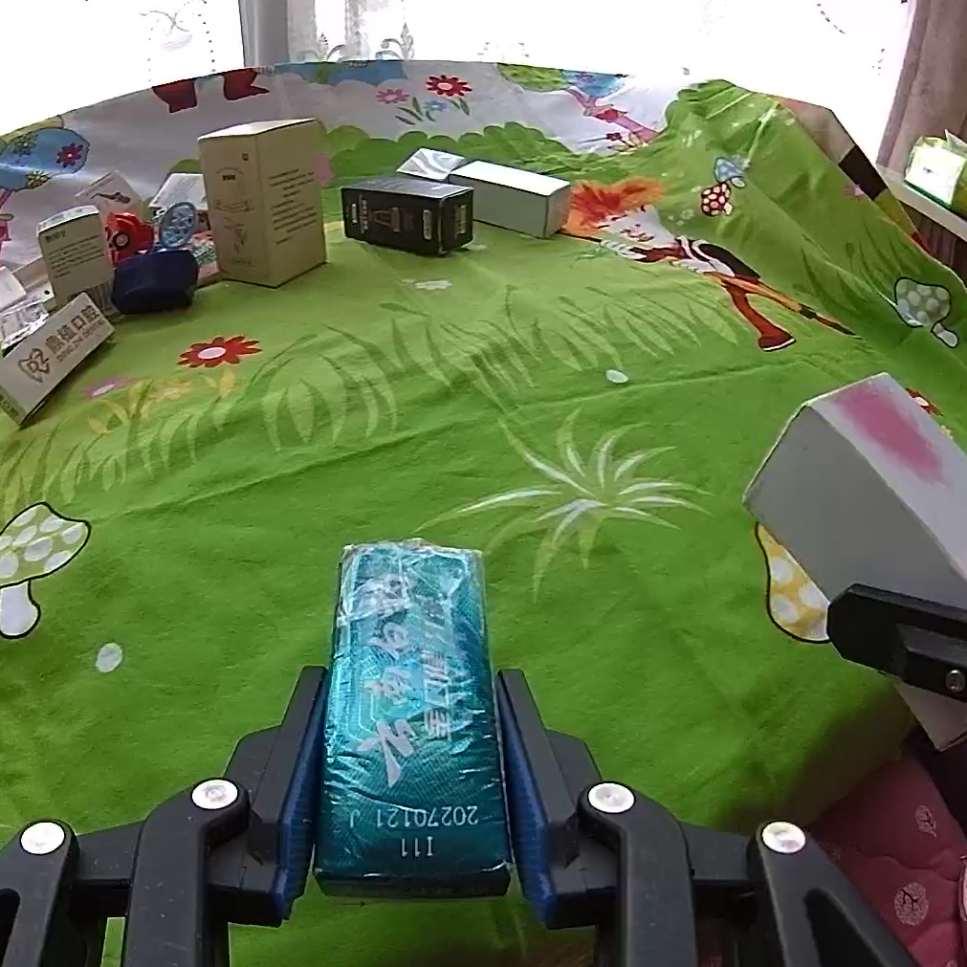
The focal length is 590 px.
As the image shows it, is the narrow packet left or right of the tall beige carton at pixel (267, 203)?

Right.

From where the camera sits, is the tall beige carton at pixel (267, 203) closer or farther than the narrow packet?

Farther.

Depth relative to the camera, the narrow packet vs the black box at pixel (410, 215): closer or farther?

Closer.

